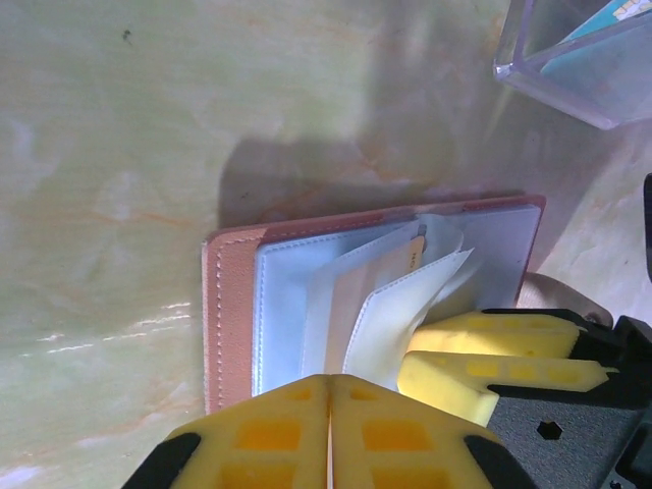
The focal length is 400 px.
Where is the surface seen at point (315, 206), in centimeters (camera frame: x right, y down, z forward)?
(-0.3, -1.1, 12.0)

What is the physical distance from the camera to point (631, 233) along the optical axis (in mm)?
279

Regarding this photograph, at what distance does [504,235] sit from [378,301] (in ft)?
0.254

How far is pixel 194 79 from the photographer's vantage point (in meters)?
0.090

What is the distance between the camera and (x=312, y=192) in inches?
4.66

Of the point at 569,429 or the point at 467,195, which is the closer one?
the point at 569,429

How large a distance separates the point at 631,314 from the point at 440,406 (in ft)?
1.033

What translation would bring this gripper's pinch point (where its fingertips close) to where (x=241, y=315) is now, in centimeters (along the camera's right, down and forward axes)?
(-2.5, -1.0, 1.8)

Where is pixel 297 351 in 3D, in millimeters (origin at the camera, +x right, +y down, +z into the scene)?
(-9, 34, 126)

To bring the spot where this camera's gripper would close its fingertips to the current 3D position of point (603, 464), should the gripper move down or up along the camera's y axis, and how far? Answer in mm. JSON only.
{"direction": "down", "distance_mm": 30}

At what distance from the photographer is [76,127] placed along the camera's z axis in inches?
3.19

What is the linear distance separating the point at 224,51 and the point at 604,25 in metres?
0.124

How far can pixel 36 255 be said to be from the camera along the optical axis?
84 millimetres

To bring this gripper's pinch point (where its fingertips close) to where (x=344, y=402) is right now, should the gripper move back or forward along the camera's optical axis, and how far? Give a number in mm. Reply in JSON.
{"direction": "back", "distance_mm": 20}

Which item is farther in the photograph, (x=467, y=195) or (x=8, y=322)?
(x=467, y=195)

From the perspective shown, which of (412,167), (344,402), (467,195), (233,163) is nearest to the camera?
(344,402)

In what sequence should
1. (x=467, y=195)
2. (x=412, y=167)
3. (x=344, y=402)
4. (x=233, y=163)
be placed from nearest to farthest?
(x=344, y=402) → (x=233, y=163) → (x=412, y=167) → (x=467, y=195)

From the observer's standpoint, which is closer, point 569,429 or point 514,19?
point 569,429

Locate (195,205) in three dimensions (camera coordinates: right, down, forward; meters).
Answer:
(-0.033, -0.010, 0.100)

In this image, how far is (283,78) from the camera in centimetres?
10.2

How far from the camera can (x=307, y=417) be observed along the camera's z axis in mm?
70

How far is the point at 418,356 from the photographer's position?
0.142m

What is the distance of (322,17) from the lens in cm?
10.2

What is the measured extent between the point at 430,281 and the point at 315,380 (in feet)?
0.254

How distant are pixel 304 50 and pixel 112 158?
0.176 ft

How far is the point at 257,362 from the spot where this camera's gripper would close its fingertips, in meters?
0.034
